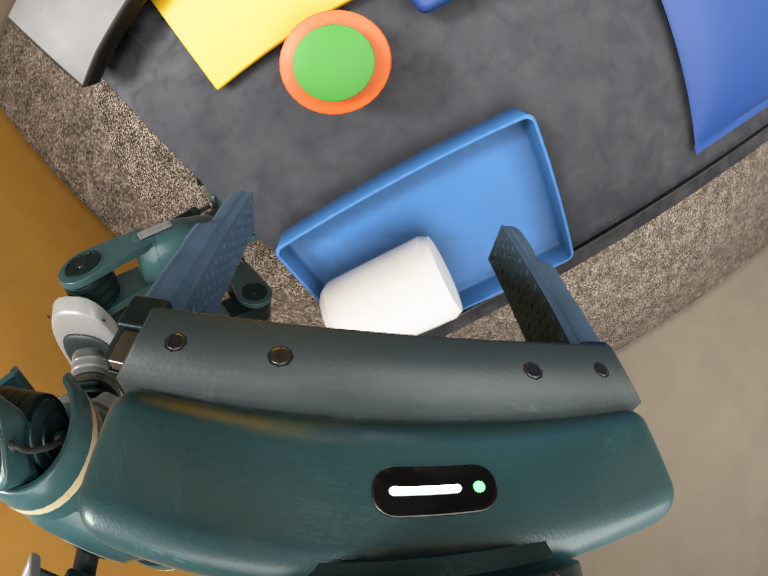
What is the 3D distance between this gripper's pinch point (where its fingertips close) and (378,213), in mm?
280

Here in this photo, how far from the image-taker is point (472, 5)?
0.272 m

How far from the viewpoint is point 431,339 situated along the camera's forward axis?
2.73 inches

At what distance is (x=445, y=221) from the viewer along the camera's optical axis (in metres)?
0.434

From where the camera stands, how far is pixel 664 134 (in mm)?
353

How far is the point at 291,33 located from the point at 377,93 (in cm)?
9.2

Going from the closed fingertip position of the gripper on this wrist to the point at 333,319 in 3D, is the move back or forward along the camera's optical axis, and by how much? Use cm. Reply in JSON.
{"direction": "forward", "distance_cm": 25.3}

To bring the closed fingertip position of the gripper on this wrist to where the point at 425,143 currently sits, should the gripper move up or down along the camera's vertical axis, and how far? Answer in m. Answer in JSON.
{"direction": "up", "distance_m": 0.139}

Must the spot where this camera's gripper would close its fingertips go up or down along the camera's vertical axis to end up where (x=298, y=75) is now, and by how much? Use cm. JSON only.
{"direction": "up", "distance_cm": 14.6}

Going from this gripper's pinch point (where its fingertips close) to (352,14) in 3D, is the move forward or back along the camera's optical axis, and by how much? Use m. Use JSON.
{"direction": "forward", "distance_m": 0.070}

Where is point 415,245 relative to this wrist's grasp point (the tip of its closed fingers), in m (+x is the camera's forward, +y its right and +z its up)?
(0.240, 0.038, 0.021)

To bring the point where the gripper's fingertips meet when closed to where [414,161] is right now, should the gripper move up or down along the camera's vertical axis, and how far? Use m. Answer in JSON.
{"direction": "up", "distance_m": 0.112}

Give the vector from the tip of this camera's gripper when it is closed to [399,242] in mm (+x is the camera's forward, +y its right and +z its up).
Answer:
(300, 22, 32)

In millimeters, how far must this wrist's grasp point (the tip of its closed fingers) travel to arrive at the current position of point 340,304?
260

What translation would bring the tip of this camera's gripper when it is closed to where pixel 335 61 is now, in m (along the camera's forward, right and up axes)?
(0.085, -0.037, 0.154)

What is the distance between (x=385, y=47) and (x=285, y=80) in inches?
3.51

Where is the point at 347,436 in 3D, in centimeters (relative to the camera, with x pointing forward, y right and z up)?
(4.9, -0.6, -2.2)

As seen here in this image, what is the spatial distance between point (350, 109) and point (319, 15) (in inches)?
3.53

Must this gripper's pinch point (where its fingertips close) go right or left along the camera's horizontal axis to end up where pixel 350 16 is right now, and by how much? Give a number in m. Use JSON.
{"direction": "left", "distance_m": 0.025}

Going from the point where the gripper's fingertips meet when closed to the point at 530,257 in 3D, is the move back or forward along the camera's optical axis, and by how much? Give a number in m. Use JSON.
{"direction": "back", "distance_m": 0.019}
